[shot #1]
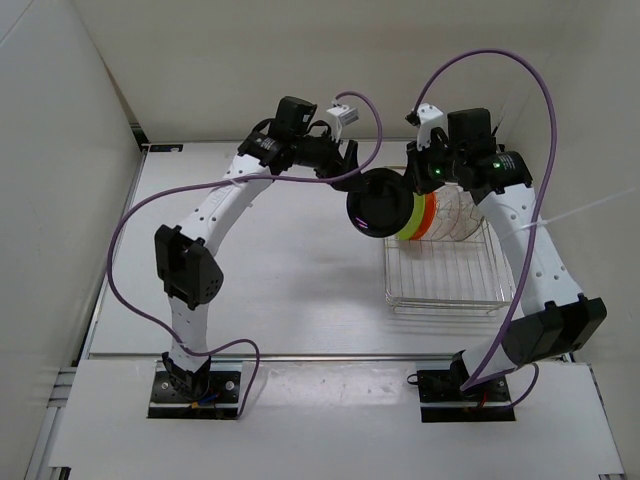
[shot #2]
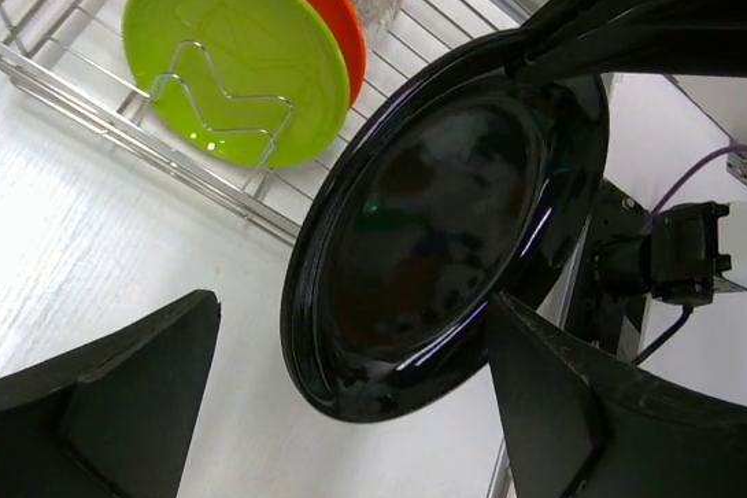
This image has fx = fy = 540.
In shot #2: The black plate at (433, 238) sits 6.1 cm from the gripper's fingertips.
